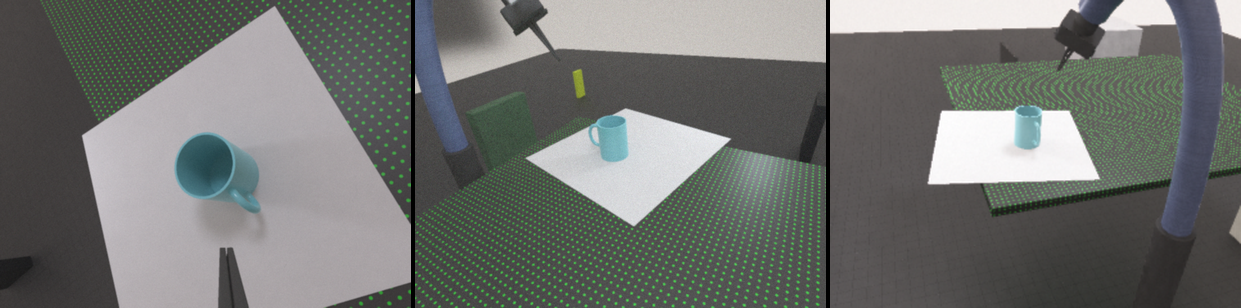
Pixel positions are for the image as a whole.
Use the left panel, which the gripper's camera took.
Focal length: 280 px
The Euclidean distance from the gripper fingertips to the mug is 30.7 cm.
